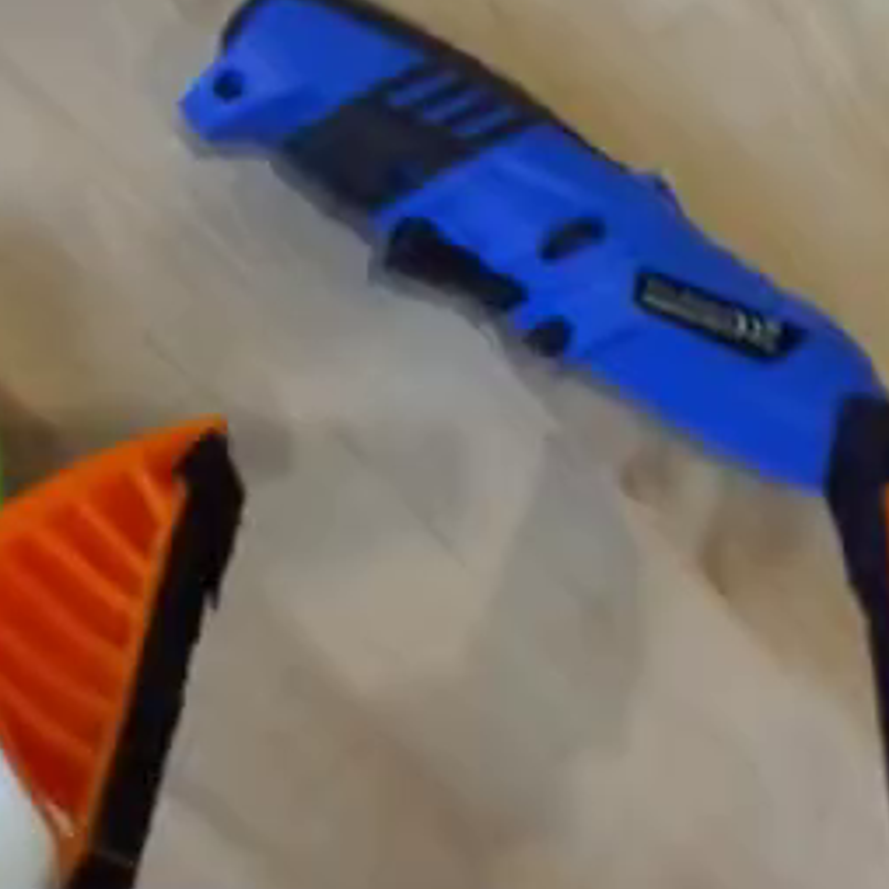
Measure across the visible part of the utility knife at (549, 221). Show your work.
True span ≈ 4.7 cm
Edge pixels: (491, 316), (594, 149)
Span in the image = sqrt((594 - 491)^2 + (316 - 149)^2) = 196 px
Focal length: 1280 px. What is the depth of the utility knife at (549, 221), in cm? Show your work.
Distance from the camera = focal length * true span / span in the image = 1280 * 4.7 / 196 = 30.7 cm
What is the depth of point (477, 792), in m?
0.333
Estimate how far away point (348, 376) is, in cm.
32.1
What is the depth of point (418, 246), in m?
0.303
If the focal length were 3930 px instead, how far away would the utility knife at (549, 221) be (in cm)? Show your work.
Distance from the camera = focal length * true span / span in the image = 3930 * 4.7 / 196 = 94.2 cm
